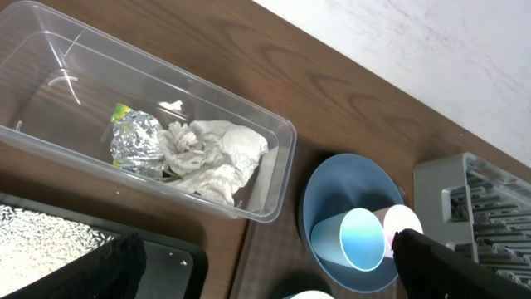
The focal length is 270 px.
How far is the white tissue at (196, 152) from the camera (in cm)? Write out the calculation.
Physical size ≈ 13.2 cm
Endpoints: (159, 140), (252, 171)
Size in the image = √((252 - 159)² + (171 - 140)²) = 98 px
Depth = focal length · physical size / size in the image = 270 · 13.2 / 98 = 36.4 cm
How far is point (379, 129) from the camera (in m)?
0.559
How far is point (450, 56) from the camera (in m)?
0.531
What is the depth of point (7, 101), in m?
0.303
